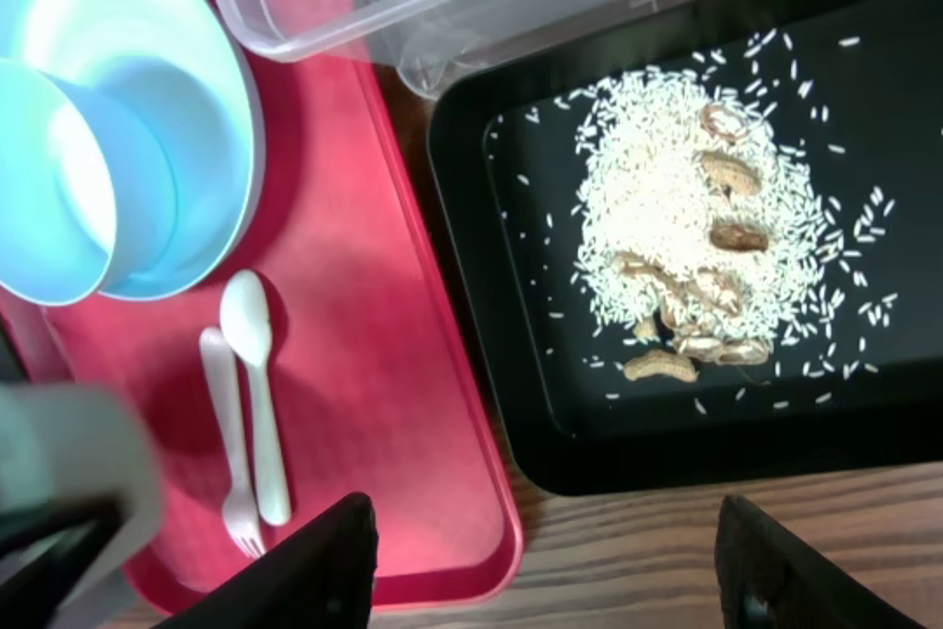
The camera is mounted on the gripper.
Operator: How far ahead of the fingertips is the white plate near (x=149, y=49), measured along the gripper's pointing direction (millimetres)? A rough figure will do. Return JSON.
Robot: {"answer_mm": 248}
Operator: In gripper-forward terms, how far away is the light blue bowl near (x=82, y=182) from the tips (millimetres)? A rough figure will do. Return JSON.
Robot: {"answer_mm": 251}
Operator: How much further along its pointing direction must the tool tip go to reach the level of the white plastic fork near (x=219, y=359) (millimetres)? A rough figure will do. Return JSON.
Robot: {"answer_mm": 214}
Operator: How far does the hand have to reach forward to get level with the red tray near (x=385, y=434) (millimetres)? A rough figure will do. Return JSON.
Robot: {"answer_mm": 189}
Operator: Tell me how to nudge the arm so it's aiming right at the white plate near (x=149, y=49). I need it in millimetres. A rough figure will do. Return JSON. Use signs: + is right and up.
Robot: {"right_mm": -207, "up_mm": 75}
